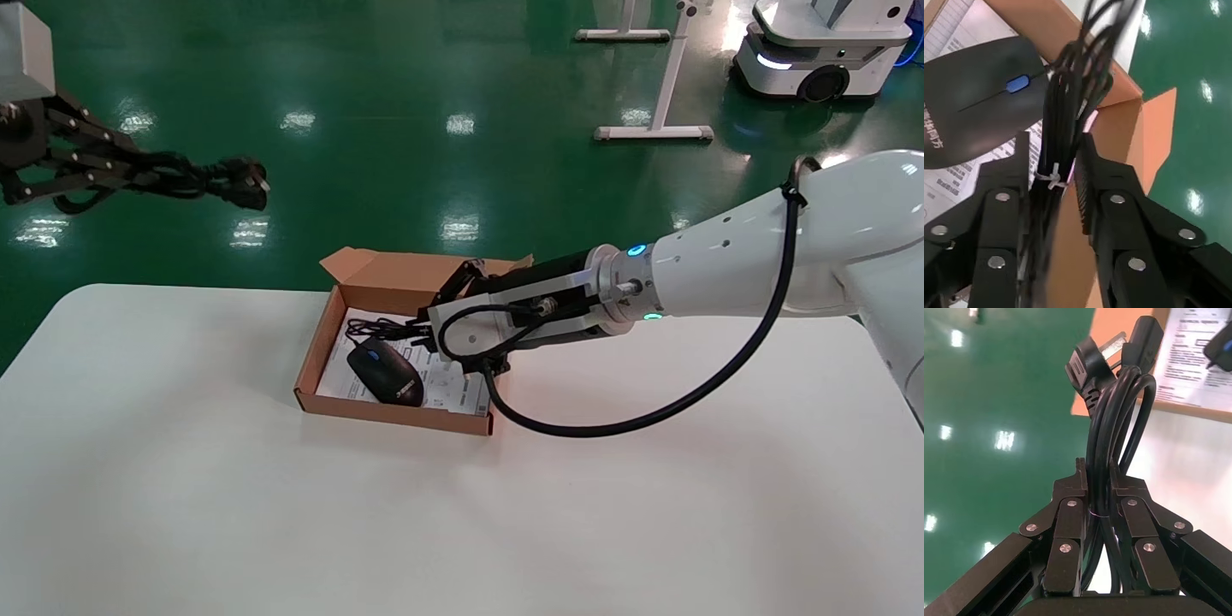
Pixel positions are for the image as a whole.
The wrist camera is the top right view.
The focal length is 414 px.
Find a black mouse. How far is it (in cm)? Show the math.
Location: (953, 102)
Opposite edges: (941, 56), (981, 154)
Size in pixels = √((981 − 941)² + (154 − 56)²) = 106 px
True size ≈ 5.9 cm
Distance from the camera = focal length × true size / size in pixels = 414 × 5.9 / 106 = 23.0 cm
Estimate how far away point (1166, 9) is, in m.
1.90
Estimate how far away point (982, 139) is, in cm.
23.4
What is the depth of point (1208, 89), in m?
2.03
